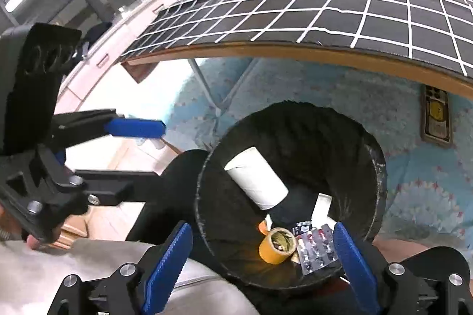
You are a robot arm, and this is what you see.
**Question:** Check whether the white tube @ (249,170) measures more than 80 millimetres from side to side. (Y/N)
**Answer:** N.

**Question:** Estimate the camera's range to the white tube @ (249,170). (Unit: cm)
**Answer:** 31.7 centimetres.

